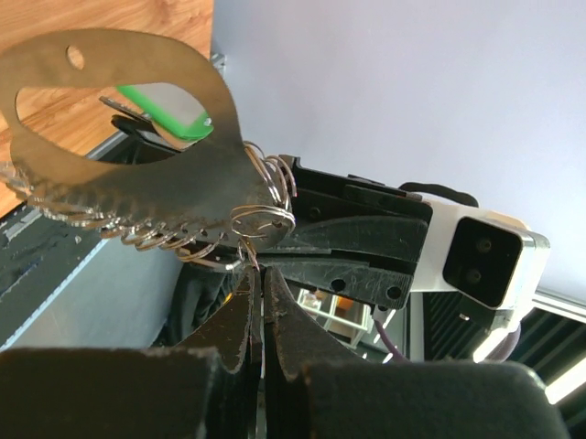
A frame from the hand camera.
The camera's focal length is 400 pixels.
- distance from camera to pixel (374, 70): 67.1 centimetres
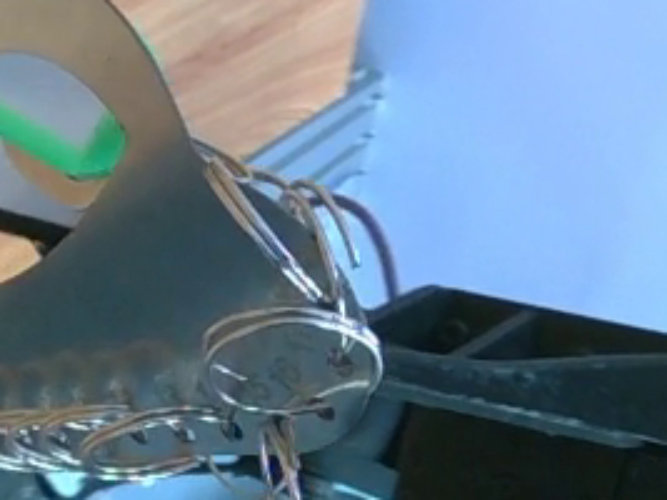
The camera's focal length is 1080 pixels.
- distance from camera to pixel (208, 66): 51.7 centimetres
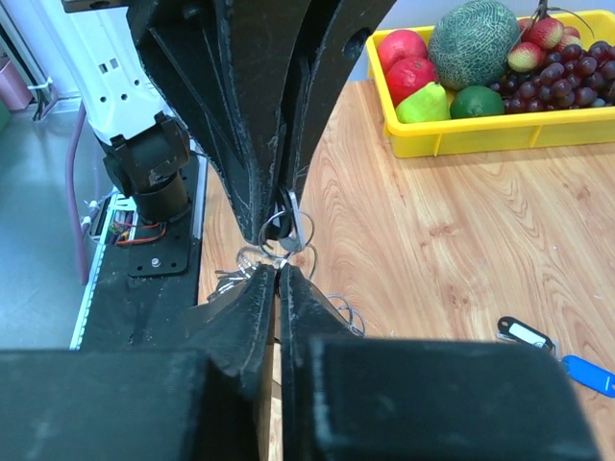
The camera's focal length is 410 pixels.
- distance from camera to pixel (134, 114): 37.8 centimetres
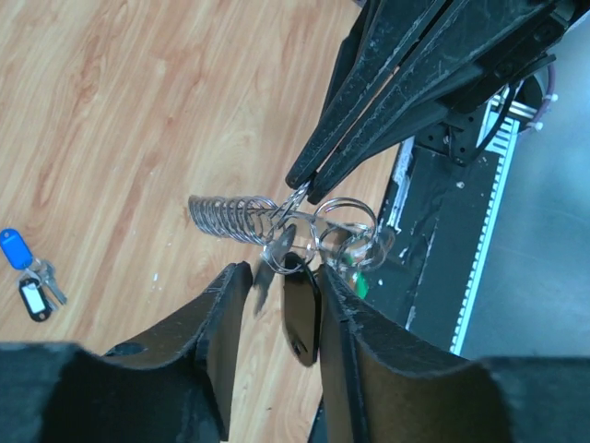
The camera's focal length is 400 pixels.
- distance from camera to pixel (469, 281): 45.7 centimetres
